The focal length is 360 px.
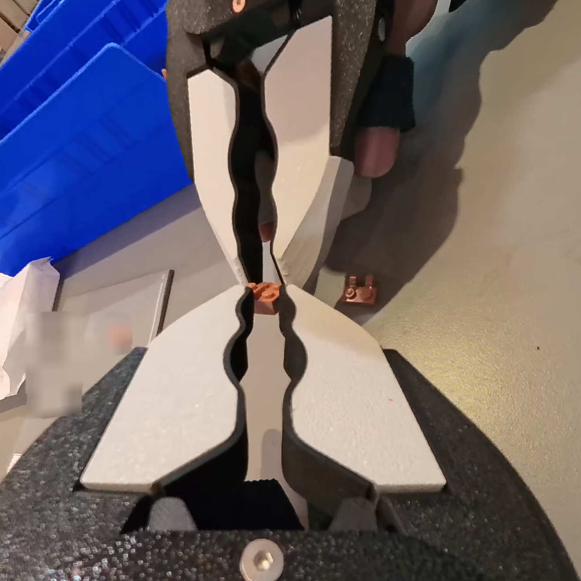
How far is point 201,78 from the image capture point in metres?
0.15

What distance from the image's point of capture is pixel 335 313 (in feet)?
0.36

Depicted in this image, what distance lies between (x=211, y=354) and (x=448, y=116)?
183 mm

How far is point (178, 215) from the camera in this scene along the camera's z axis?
0.28 m

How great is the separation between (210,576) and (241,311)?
7.5 cm

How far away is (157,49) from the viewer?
1.239ft

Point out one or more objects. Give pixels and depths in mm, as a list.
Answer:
- small dark brown clip-like plate (360, 289): 170 mm

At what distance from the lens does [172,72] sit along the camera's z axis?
0.16 metres

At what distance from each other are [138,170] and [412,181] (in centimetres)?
19.7

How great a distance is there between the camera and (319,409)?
75mm

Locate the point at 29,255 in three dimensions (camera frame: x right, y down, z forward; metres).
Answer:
(-0.254, -0.032, 0.330)

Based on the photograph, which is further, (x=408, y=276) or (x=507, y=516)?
(x=408, y=276)

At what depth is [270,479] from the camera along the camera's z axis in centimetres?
15.0

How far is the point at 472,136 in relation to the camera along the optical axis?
0.615 feet

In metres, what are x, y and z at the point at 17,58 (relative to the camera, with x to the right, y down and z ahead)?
(-0.285, -0.237, 0.371)

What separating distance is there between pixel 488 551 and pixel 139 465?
0.192ft
